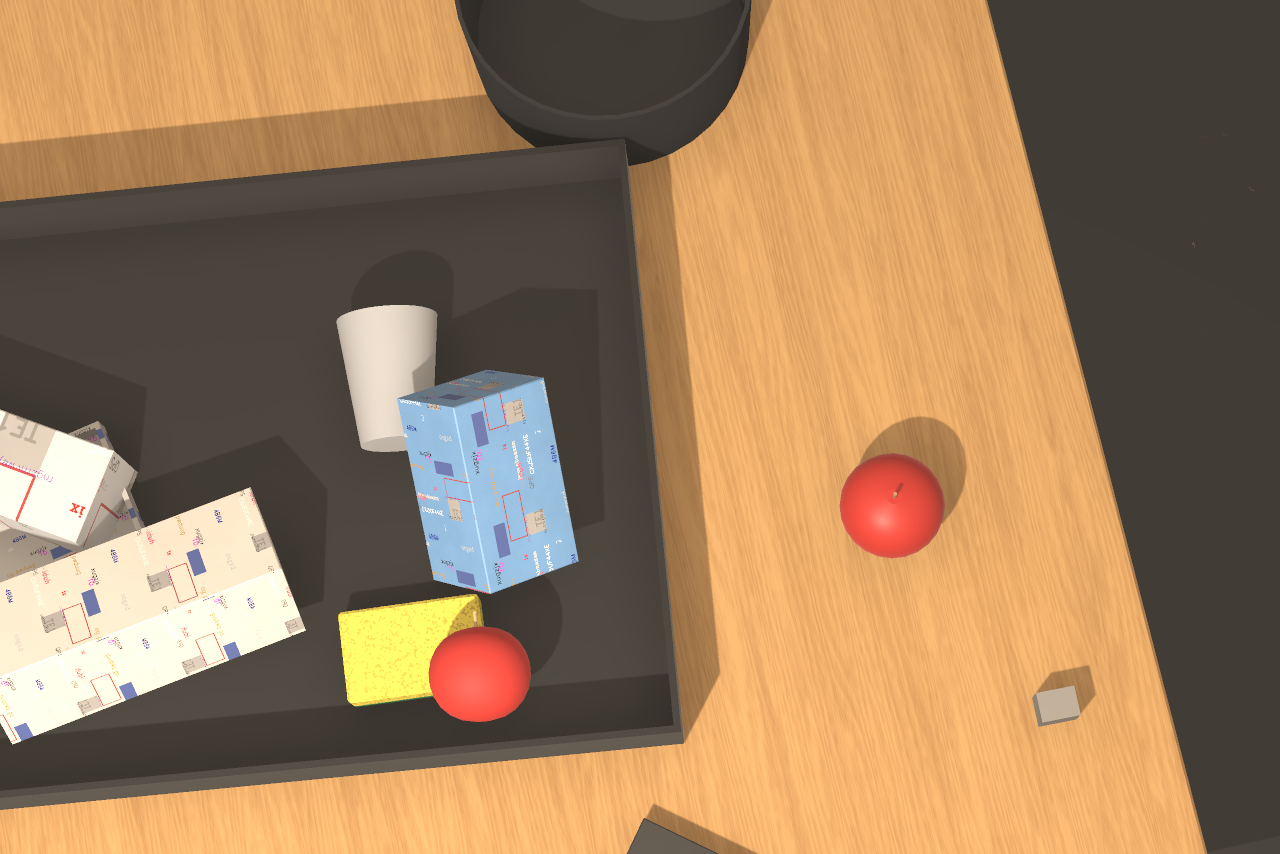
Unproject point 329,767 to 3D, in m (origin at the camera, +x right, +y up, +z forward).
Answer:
(-0.201, -0.220, 1.848)

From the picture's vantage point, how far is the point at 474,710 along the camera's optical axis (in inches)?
72.19

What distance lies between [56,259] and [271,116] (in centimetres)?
18.0

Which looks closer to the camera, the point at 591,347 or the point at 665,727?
the point at 665,727

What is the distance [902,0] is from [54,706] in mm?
758

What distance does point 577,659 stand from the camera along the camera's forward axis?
1920 mm

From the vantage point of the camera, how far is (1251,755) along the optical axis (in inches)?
111.29

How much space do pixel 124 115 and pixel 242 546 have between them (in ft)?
1.162

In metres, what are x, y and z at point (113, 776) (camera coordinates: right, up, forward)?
(-0.353, -0.234, 1.916)

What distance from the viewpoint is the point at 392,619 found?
190.2 cm

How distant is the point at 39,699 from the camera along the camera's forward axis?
1843mm

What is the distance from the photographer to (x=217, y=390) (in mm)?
1969

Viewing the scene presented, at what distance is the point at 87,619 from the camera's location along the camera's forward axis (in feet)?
6.018

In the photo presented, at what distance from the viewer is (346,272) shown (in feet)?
6.504

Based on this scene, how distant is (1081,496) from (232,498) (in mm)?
569

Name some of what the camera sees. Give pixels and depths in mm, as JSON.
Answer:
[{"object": "cup", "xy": [386, 367], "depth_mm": 1902}, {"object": "box", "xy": [488, 480], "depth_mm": 1833}]
